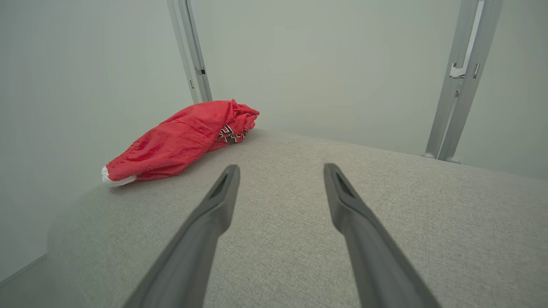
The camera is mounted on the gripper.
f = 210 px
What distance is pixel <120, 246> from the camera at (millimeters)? Around 288 millimeters.
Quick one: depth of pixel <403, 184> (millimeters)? Around 318 millimeters.
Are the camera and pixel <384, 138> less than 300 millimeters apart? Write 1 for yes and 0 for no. 0
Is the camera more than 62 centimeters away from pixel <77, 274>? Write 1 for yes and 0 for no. 0
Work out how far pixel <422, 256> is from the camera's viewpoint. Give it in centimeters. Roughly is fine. Around 21 centimeters.
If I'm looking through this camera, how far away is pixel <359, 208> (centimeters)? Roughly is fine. Around 8 centimeters.
